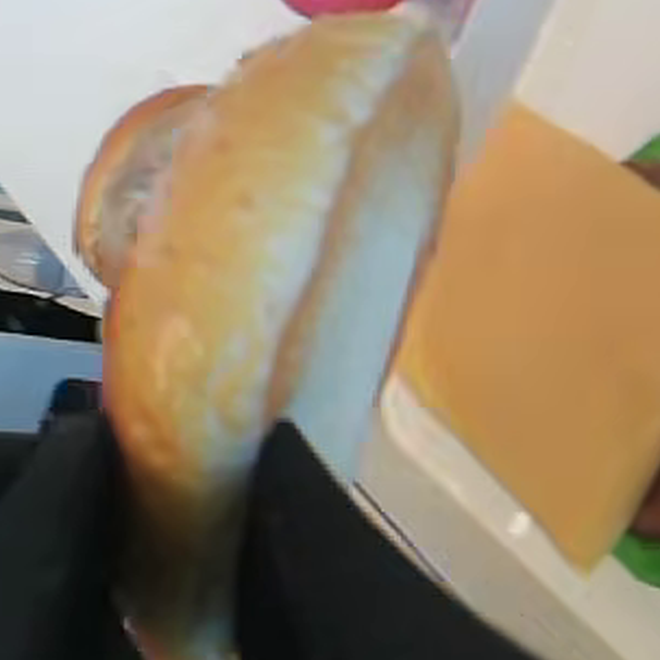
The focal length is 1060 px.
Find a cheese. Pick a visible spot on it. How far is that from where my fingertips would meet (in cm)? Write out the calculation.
Where the fingertips would meet: pixel (174, 486), depth ≈ 12.2 cm
Cheese: pixel (580, 312), depth ≈ 25.2 cm
Ahead = object depth − fingertip depth = 25.2 − 12.2 = 13.0 cm
Right of the fingertips ≈ 9.5 cm
Down from the fingertips ≈ -1.5 cm
Distance = √(ahead² + right² + down²) = √(13.0² + 9.5² + (-1.5)²) = 16.2 cm
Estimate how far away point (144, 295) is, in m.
0.107
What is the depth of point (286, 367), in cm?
10.7
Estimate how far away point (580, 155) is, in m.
0.262
